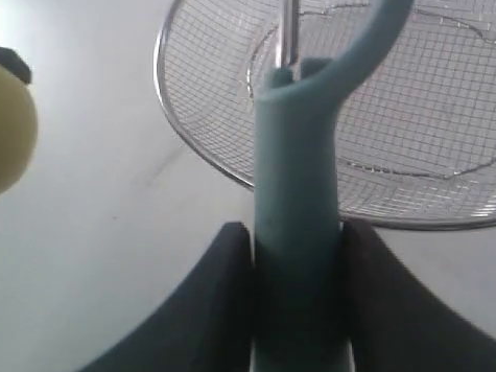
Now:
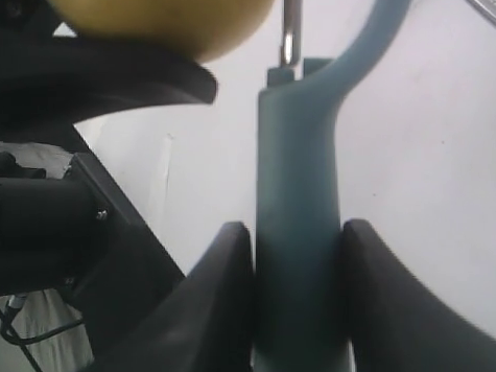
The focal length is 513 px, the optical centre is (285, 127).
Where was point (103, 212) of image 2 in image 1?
out of view
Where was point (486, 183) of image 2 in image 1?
hidden
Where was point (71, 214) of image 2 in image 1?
out of view
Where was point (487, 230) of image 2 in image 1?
hidden
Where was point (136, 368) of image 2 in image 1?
on the gripper
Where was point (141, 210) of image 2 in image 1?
out of view
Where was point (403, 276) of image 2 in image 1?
on the gripper
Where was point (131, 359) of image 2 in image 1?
on the gripper
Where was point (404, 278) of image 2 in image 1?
on the gripper
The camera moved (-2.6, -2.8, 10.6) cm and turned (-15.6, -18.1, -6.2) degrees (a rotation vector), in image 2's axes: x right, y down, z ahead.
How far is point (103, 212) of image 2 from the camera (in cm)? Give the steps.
In image 1: out of view, so can't triangulate
Depth by eye ≈ 42.0 cm
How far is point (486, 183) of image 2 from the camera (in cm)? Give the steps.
In image 1: hidden, so can't triangulate
Depth by eye ≈ 26.1 cm
